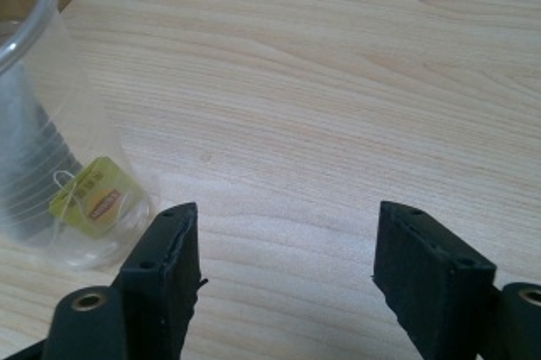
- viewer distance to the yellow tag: 0.14 m
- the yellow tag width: 0.03 m
